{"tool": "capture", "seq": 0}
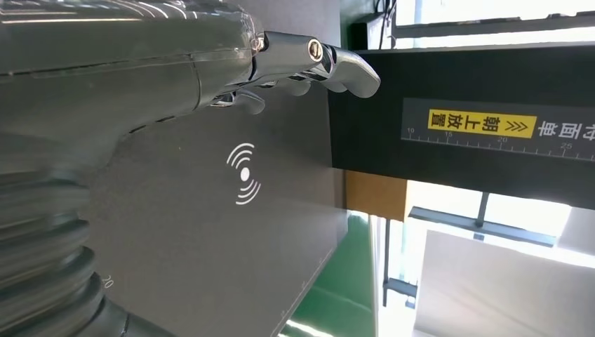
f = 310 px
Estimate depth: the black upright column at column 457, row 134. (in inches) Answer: That's 12.0 in.
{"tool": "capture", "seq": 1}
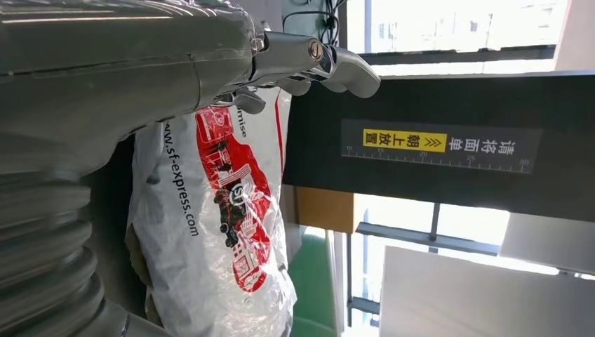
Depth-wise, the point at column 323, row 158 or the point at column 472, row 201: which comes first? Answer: The point at column 472, row 201 is in front.
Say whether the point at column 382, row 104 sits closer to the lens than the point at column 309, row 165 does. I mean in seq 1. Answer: yep
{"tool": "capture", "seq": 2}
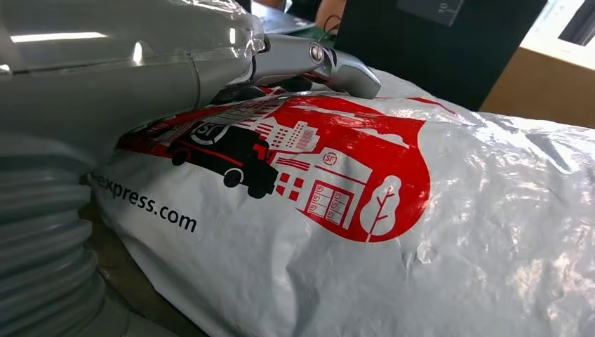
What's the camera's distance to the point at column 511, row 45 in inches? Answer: Maybe 9.1 in.
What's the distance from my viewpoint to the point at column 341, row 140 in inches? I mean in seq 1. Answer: 14.8 in, roughly.
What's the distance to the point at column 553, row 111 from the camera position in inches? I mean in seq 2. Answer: The depth is 11.5 in.
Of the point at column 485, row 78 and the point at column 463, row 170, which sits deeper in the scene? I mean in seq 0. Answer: I'd go with the point at column 463, row 170.
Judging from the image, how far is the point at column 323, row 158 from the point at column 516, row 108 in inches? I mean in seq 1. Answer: They're about 8.3 in apart.
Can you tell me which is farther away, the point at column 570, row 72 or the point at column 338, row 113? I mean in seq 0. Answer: The point at column 338, row 113, I'd say.
